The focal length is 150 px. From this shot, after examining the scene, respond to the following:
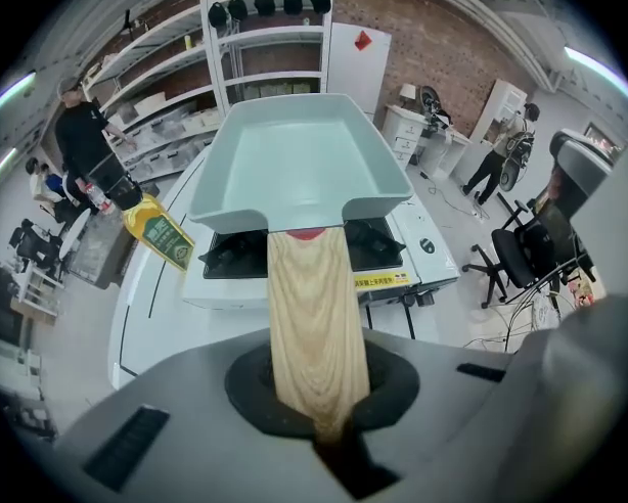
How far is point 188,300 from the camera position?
0.440ft

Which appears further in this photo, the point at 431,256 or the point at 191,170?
the point at 191,170

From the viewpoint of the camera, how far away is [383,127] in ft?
5.85

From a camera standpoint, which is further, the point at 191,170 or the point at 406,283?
the point at 191,170

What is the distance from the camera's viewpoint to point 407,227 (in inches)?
7.24

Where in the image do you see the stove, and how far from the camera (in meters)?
(406, 248), 0.168 meters

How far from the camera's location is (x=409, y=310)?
202 millimetres

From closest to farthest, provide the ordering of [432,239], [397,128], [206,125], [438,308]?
1. [432,239]
2. [438,308]
3. [206,125]
4. [397,128]

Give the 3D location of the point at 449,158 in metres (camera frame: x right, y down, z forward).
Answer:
(2.127, -1.444, 1.717)

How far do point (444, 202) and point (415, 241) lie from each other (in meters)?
2.22

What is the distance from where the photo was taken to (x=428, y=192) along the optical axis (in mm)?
1677

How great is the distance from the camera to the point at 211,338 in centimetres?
17.7

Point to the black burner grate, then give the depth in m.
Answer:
(236, 255), 0.148 m

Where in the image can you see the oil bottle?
(155,227)

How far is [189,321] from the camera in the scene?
186 mm

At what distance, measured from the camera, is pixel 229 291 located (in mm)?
132

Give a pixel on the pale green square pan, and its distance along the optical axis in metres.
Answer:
(298, 162), 0.144 metres

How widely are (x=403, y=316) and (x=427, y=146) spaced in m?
2.99

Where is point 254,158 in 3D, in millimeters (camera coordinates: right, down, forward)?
(-65, -100, 146)

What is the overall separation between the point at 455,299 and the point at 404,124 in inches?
75.74

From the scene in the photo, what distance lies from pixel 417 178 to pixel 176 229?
257.7cm
